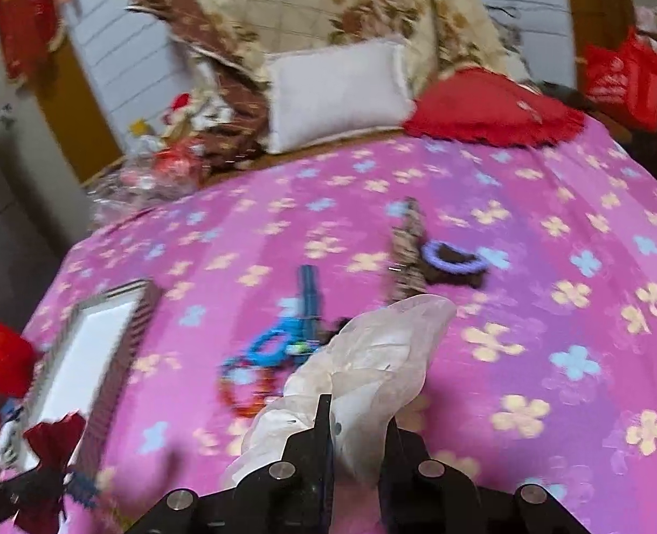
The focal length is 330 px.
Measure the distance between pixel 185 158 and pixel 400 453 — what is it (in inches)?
40.71

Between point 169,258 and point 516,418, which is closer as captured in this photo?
point 516,418

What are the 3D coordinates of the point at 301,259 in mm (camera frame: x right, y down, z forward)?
(-35, -10, 423)

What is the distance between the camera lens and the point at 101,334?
0.45 meters

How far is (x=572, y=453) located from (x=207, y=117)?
44.42 inches

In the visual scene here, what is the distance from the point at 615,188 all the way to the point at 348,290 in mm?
460

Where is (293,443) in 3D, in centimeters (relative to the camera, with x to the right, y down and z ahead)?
(-1.1, 5.0, 8.6)

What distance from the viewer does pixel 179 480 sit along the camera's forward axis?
0.761 ft

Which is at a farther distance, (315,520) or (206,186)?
(206,186)

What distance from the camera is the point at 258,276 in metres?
0.42

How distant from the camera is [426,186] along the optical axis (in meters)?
0.48

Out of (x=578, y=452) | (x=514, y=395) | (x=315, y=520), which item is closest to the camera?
(x=315, y=520)

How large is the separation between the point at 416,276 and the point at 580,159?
447 millimetres

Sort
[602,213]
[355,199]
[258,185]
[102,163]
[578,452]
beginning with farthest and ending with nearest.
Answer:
[102,163], [258,185], [355,199], [602,213], [578,452]

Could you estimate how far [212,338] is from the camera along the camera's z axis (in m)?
0.36

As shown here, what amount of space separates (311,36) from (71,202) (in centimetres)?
134.2

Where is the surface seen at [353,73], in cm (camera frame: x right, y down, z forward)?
(6.3, -56.7, 84.4)

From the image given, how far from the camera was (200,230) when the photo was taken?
1.947 ft

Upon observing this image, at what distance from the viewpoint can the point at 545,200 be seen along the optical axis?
0.39 m

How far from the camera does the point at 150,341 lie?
0.39 meters

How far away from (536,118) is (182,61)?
1119mm

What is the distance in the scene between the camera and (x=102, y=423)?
0.29 meters

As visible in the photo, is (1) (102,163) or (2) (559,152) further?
(1) (102,163)
